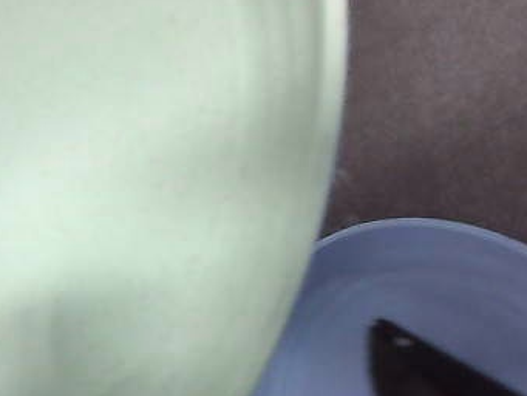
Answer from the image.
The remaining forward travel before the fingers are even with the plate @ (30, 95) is 0.048 metres.
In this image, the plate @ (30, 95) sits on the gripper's left.
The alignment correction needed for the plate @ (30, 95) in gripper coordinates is 0.034 metres left and 0.038 metres up.
